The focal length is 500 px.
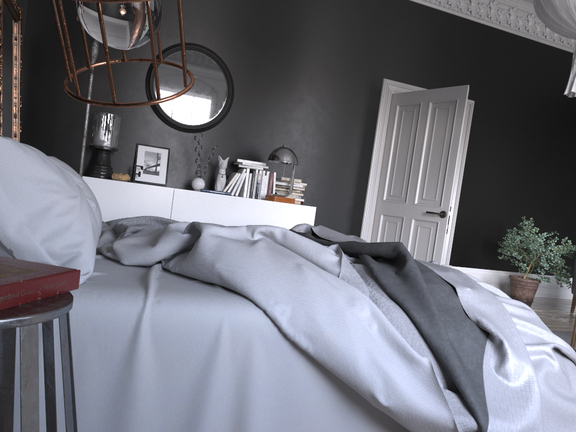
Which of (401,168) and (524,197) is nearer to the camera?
(401,168)

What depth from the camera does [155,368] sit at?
157 centimetres

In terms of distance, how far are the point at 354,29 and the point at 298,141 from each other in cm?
149

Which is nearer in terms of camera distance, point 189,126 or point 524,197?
point 189,126

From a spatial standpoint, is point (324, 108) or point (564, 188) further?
point (564, 188)

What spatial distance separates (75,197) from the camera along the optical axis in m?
1.73

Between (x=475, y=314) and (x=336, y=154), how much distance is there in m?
4.21

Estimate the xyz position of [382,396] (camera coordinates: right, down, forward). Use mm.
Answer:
(316, 570, 1665)

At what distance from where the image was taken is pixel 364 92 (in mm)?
5998

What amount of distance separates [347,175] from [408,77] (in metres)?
1.46

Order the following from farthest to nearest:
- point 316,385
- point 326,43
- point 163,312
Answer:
point 326,43 → point 316,385 → point 163,312

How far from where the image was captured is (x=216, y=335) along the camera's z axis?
1.63 metres

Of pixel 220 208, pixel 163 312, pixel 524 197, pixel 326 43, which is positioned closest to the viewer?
pixel 163 312

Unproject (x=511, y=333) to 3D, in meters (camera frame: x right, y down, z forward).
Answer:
(0.85, 0.41, 1.90)

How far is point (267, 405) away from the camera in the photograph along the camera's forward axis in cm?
172

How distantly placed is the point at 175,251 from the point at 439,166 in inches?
165

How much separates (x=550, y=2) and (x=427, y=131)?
2541mm

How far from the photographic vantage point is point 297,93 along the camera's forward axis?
570cm

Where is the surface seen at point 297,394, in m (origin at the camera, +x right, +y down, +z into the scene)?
(0.03, 0.59, 1.76)

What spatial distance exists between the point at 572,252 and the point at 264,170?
4.01 meters

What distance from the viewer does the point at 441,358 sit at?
1.74 m

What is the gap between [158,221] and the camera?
259 centimetres

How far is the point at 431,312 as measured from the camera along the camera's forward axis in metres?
1.83
